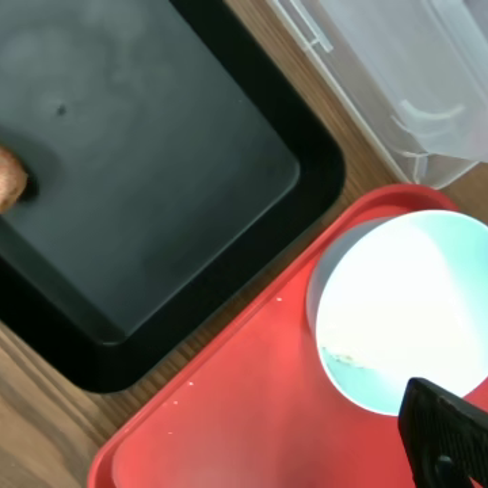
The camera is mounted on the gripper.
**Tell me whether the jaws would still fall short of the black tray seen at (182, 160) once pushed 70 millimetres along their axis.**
Yes.

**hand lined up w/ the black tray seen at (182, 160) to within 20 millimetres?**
Yes.

